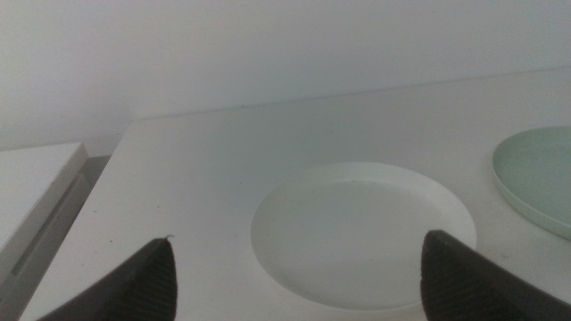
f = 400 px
**Is the mint green bowl located at (532, 155) to the gripper's left or to its right?**
right

**What's the along-axis gap between the gripper tips and the mint green bowl located at (532, 155)? Round it.**
29 cm

